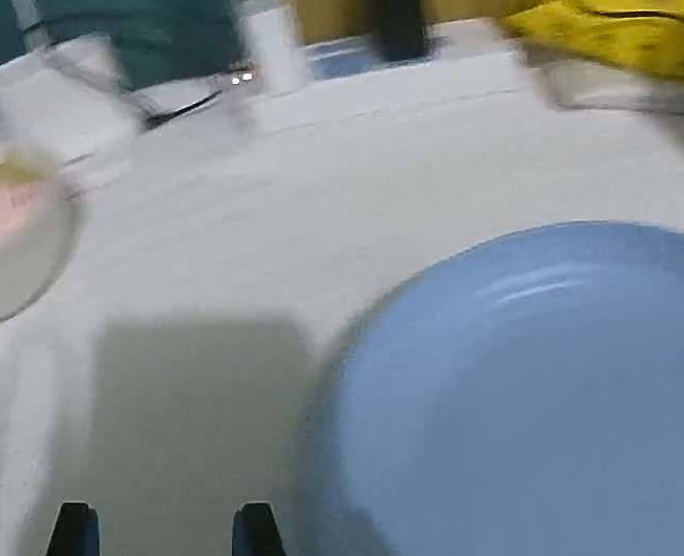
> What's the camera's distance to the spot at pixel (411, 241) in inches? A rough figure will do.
12
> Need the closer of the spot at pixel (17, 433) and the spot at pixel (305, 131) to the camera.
spot at pixel (17, 433)
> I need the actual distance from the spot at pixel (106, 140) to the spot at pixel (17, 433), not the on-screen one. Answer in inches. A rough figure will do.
9
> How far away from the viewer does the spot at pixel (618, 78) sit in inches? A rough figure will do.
15
